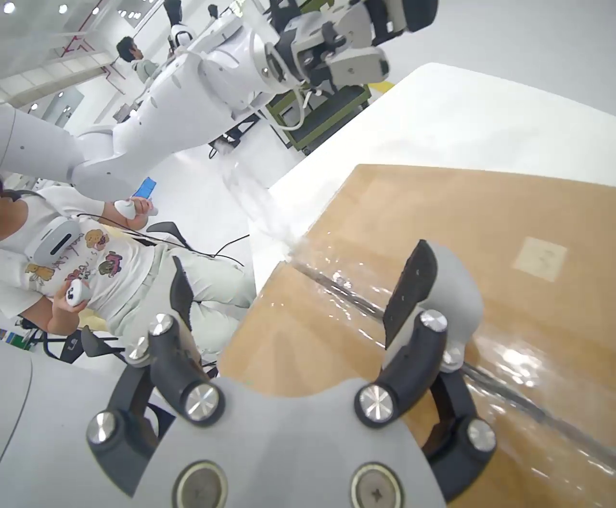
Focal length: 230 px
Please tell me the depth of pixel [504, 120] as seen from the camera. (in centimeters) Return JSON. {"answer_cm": 30.9}
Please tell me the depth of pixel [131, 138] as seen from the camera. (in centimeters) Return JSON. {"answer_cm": 33.8}
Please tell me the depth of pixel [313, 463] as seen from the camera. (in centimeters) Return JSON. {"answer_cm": 4.8}
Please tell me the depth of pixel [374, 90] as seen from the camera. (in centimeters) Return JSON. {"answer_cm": 171.4}
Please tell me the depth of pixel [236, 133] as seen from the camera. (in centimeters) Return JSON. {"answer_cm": 319.1}
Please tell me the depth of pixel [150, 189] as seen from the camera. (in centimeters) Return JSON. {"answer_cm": 422.9}
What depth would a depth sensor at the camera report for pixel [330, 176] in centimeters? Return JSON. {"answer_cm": 51.9}
